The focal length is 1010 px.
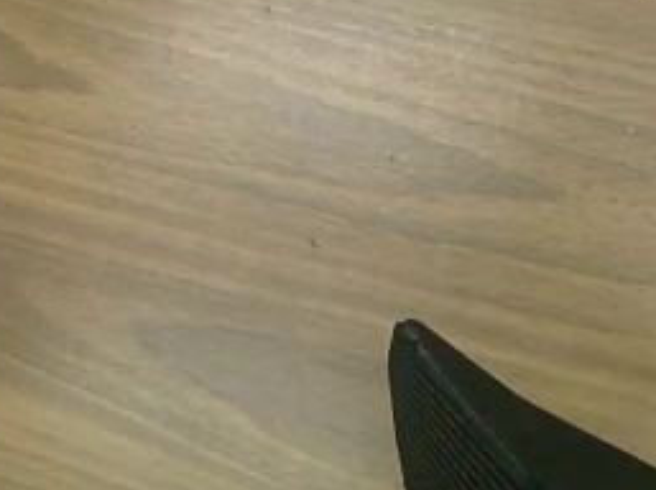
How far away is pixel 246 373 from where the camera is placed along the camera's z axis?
276 millimetres

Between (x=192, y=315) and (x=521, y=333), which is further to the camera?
(x=192, y=315)

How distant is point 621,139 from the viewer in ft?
0.806

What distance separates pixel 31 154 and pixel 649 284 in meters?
0.174

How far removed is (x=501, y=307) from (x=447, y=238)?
2.2cm

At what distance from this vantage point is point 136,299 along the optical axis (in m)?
0.284

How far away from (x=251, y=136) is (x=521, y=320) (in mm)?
85

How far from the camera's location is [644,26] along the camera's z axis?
9.58 inches

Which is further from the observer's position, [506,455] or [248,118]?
[248,118]

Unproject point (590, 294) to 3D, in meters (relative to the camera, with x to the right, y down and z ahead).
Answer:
(0.062, 0.012, 0.249)

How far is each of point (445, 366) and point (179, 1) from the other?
0.182 m

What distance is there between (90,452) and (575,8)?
0.592 feet

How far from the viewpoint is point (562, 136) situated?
25.0 cm

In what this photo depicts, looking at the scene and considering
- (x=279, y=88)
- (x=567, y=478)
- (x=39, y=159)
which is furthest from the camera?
(x=39, y=159)

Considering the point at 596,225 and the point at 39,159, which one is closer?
the point at 596,225

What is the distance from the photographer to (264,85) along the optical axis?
0.271 meters

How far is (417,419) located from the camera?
0.134 m

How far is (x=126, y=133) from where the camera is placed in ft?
0.930

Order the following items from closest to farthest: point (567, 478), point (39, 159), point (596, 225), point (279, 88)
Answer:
point (567, 478) < point (596, 225) < point (279, 88) < point (39, 159)

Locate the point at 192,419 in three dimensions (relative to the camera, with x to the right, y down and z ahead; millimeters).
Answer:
(-38, 49, 281)

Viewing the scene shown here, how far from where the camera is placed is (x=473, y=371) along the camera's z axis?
0.124 metres

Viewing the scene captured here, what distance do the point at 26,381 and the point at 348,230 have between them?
11.0cm

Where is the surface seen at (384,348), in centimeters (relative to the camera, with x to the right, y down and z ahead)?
(1.4, 2.7, 26.4)
